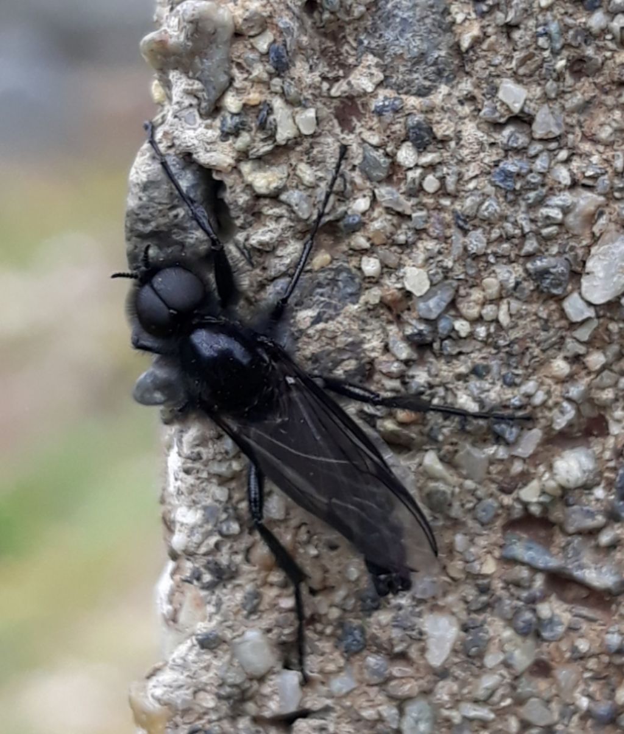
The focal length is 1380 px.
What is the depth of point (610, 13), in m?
0.036
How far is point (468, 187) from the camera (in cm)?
3.7
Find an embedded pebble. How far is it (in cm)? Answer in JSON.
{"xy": [439, 637], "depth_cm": 3.7}
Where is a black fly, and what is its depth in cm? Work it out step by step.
Location: (281, 409)
Edge pixels: (148, 123), (409, 585)
Apparent size = √((409 − 148)² + (585 − 123)²) = 531 px
Actual size ≈ 1.5 cm
Depth = focal length × actual size ÷ apparent size = 1380 × 1.5 ÷ 531 = 3.9 cm
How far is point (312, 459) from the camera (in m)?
0.040
